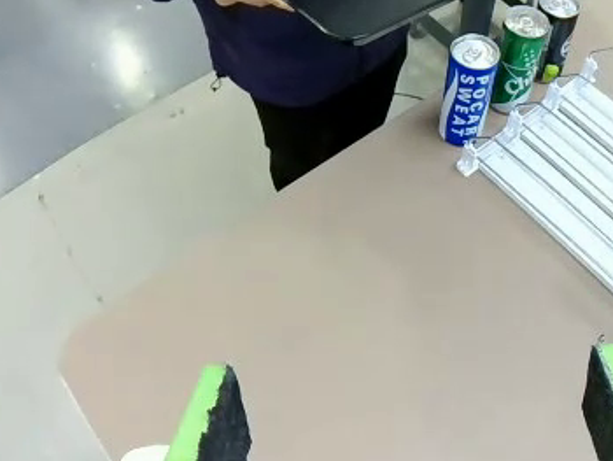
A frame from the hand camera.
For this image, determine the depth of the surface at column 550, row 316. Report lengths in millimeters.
About 605mm from the camera.

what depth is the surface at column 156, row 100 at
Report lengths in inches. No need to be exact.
It's 77in away.

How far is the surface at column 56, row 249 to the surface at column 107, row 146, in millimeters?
Around 366mm, point to point.

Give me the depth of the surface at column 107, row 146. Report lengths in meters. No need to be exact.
The camera is 1.87m from the surface at column 107, row 146.

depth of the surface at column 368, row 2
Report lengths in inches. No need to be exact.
It's 24in away.

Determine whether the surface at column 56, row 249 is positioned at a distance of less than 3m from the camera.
yep

